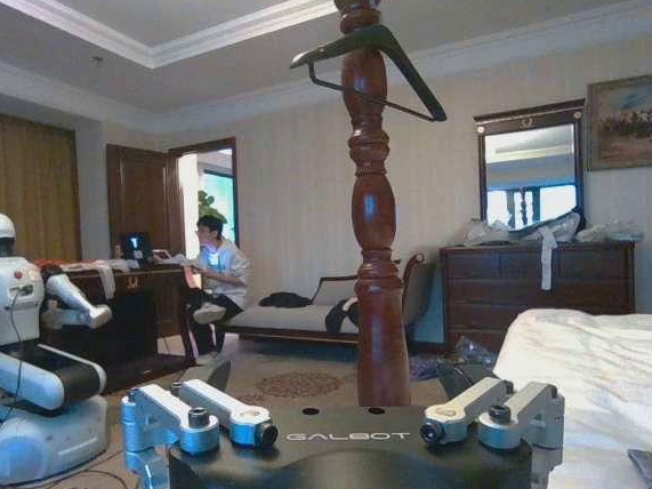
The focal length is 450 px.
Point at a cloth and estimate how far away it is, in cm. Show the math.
Location: (287, 299)
Edge pixels: (262, 299), (310, 299)
Apparent size = 310 - 262 = 48 px
Actual size: about 46.2 cm
Distance = focal length * actual size / apparent size = 450 * 46.2 / 48 = 433.1 cm
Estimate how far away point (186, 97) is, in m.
4.584
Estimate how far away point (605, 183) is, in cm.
317.9
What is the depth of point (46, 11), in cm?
301.4
